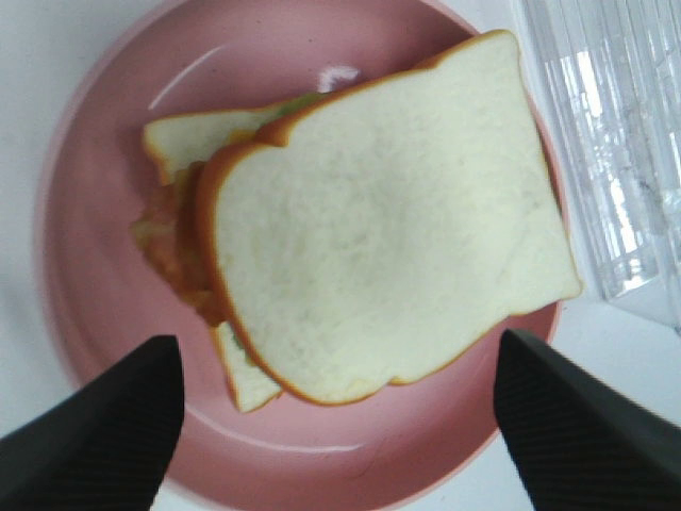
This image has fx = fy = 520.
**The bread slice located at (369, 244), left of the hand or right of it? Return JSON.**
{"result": "right"}

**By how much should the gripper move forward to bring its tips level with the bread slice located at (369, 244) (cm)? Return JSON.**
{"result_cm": 5.7}

